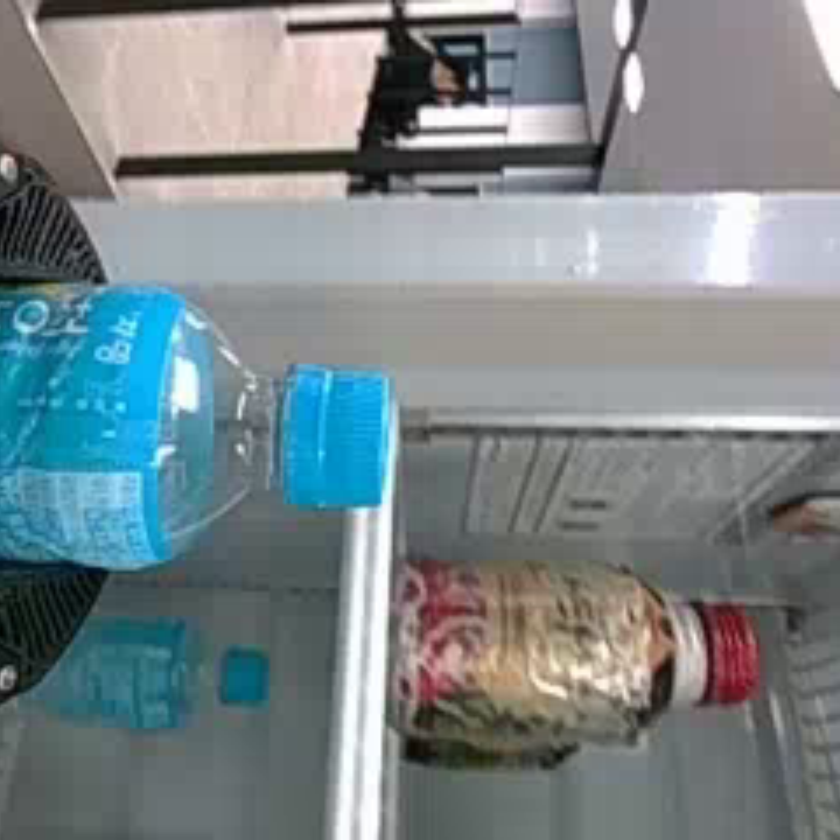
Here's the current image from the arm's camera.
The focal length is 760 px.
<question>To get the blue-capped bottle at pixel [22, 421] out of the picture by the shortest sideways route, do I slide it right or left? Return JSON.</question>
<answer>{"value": "left"}</answer>
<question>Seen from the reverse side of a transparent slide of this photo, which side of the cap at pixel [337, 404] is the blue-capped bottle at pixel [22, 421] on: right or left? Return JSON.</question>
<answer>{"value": "right"}</answer>
